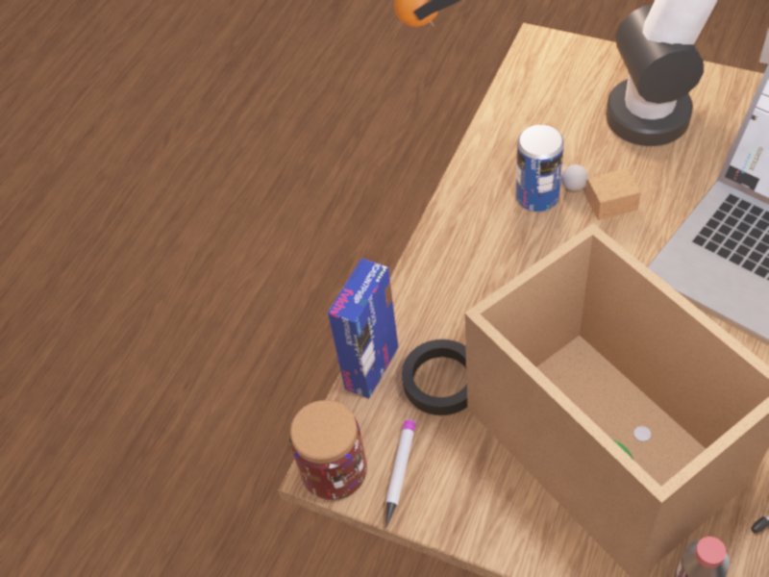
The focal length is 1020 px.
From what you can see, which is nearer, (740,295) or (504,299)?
(504,299)

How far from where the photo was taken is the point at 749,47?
2.824 m

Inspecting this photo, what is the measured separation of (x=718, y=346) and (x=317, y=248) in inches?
59.52

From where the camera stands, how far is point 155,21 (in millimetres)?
3103

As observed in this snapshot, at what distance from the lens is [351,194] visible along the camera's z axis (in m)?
2.622

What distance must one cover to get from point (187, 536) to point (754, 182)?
4.301ft

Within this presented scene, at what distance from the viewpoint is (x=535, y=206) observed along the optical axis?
150.6cm

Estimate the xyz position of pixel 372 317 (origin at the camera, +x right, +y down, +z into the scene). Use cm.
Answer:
(-1.5, 3.6, 126.0)

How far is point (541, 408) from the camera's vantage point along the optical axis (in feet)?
3.691

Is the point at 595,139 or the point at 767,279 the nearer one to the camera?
the point at 767,279

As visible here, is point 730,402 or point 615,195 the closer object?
point 730,402

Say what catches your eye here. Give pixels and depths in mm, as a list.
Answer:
- jar (328,449): 1188 mm

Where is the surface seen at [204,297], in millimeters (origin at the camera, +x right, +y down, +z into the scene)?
(-436, 22, 2464)

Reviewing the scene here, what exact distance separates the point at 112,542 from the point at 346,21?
1671mm

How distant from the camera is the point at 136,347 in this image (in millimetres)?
2393

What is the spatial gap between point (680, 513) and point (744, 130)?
2.079 feet

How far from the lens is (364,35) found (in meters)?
2.987

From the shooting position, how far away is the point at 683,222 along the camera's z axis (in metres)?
1.472
